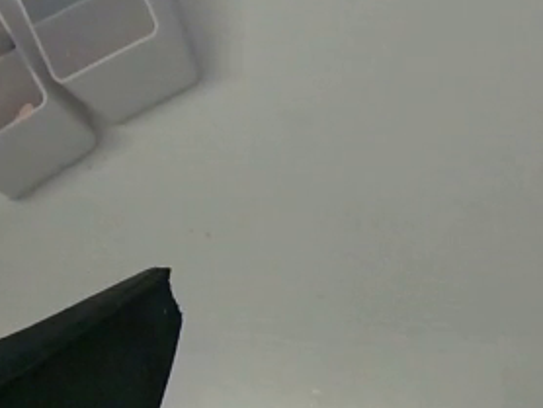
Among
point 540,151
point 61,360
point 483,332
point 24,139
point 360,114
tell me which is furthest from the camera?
point 24,139

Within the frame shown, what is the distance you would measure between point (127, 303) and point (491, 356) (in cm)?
38.6

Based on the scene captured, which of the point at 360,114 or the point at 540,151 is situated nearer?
the point at 540,151

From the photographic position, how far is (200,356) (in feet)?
1.83

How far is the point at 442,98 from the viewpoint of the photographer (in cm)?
57.1

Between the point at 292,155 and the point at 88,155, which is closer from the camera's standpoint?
the point at 292,155

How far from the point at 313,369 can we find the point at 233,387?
0.06 m

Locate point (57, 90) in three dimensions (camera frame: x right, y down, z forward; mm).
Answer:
(-167, -91, 653)

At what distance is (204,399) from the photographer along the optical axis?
544mm

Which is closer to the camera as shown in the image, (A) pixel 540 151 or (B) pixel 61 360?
(B) pixel 61 360

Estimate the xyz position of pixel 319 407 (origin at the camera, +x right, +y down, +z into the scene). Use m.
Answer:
(0.032, 0.133, 0.507)

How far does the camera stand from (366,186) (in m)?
0.56

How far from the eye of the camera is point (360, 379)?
1.651ft

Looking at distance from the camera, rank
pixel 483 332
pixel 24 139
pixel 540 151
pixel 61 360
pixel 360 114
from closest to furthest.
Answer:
1. pixel 61 360
2. pixel 483 332
3. pixel 540 151
4. pixel 360 114
5. pixel 24 139

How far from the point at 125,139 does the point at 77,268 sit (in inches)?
4.55

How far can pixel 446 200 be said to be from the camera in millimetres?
534

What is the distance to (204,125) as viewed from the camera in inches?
25.66

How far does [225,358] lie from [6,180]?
0.26 m

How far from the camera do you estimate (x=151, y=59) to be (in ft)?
2.09

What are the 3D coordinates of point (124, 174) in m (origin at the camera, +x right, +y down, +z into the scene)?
(-0.117, -0.024, 0.662)

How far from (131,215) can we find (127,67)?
0.12 m

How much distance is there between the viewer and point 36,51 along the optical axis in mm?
658

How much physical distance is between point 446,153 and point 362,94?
0.09 metres
